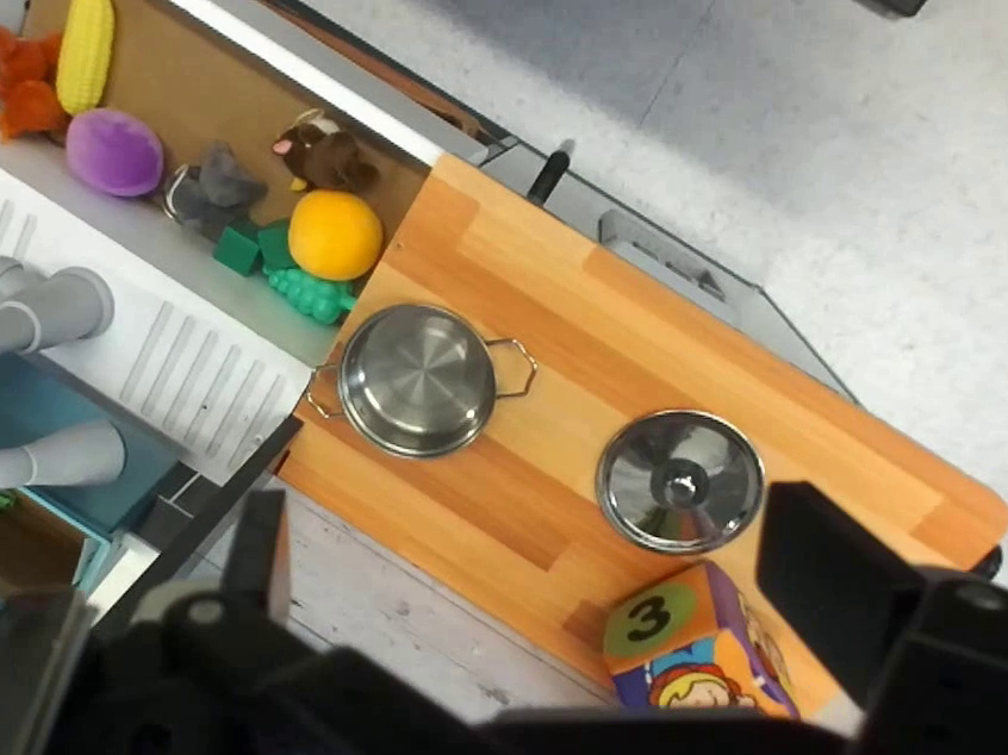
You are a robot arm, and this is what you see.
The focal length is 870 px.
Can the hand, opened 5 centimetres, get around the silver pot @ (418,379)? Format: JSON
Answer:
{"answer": false}
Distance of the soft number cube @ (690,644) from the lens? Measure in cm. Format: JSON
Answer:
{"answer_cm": 50}
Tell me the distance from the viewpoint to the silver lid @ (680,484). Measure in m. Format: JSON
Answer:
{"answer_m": 0.54}
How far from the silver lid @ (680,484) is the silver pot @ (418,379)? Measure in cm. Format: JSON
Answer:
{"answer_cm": 18}
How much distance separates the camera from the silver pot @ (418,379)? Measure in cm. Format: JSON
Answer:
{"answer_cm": 56}
